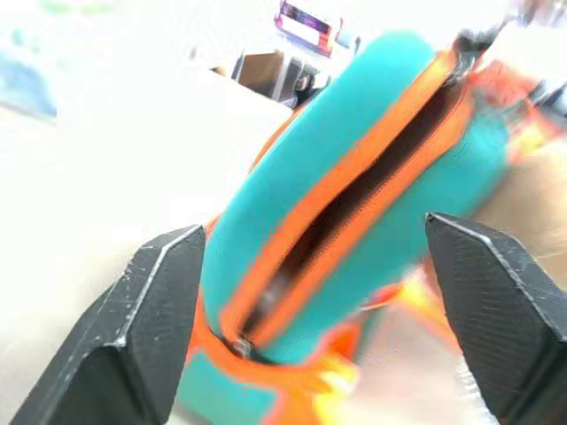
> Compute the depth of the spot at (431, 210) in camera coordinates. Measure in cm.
12 cm
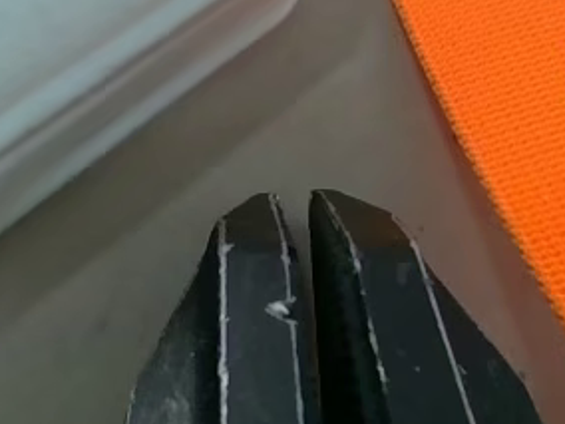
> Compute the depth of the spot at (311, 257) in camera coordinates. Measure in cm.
9 cm
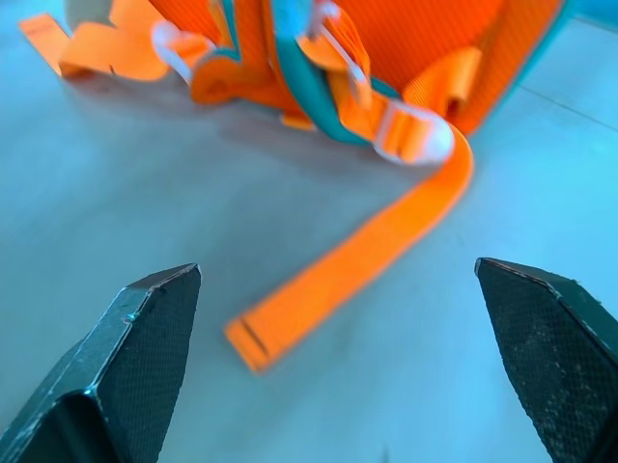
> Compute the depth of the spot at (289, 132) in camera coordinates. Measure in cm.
23 cm
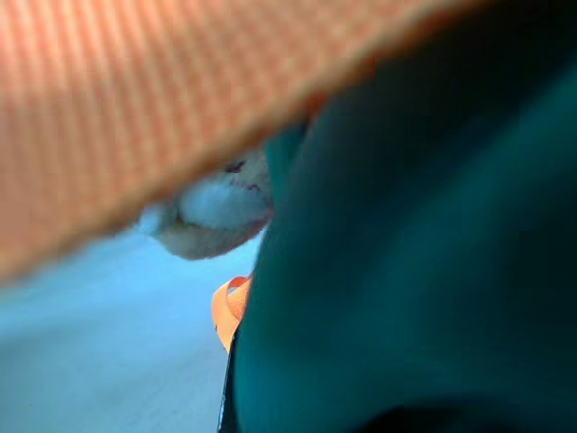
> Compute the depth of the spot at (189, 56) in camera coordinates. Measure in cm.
6 cm
